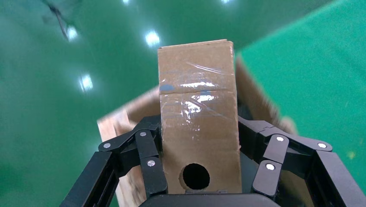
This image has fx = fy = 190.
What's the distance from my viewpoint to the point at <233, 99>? Roughly 5.0 inches
